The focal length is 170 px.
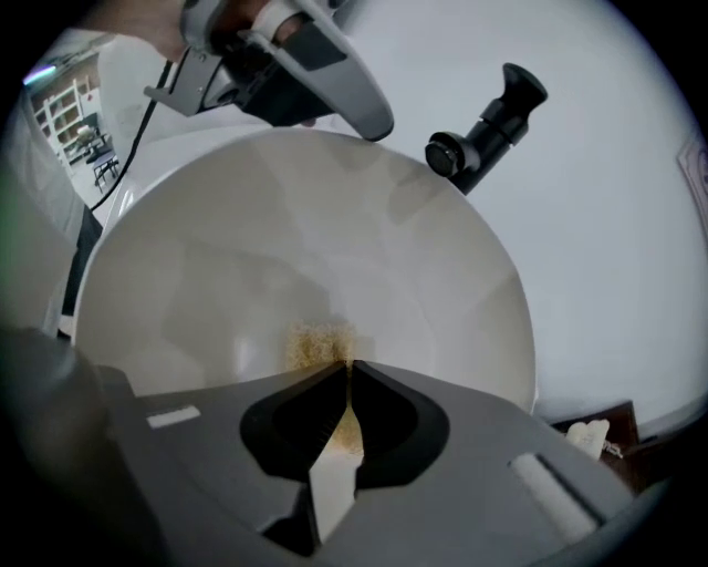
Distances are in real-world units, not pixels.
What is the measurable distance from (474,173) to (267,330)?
0.757 feet

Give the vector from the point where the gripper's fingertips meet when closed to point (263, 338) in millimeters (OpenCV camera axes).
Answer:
(-66, -6, 17)

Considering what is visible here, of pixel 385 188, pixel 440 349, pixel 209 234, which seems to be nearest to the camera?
pixel 209 234

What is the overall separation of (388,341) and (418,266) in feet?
0.256

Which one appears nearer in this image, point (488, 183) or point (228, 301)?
point (228, 301)

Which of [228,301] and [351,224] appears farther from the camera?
[351,224]

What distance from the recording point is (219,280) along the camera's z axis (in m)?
0.104

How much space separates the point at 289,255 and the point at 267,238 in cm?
2.2

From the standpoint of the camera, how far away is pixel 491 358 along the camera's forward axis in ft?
0.449

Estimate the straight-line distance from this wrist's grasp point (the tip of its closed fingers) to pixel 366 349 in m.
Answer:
0.047

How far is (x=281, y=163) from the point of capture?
95 millimetres

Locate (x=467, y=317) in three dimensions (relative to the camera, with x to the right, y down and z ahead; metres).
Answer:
(0.117, 0.037, 0.150)

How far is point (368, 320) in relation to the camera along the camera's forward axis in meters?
0.151

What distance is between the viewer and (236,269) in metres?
0.110

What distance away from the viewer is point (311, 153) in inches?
3.84

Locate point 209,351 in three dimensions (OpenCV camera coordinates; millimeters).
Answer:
(-112, 55, 101)

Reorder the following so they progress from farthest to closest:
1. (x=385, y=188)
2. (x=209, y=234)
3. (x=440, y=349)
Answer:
1. (x=440, y=349)
2. (x=385, y=188)
3. (x=209, y=234)

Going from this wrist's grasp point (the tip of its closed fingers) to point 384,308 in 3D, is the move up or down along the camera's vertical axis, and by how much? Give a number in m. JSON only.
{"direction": "up", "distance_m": 0.027}

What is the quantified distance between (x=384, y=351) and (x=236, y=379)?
13.3 cm

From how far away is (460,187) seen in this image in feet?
0.439

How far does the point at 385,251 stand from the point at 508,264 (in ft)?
0.385

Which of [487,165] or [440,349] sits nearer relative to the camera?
[487,165]

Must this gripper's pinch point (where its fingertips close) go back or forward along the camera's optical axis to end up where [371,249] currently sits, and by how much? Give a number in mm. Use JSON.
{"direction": "forward", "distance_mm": 43}

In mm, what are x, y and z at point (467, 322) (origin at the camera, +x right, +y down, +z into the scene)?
(118, 43, 150)

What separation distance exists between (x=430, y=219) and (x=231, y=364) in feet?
0.687

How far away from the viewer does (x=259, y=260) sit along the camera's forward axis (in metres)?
0.119

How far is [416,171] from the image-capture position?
11.7 centimetres
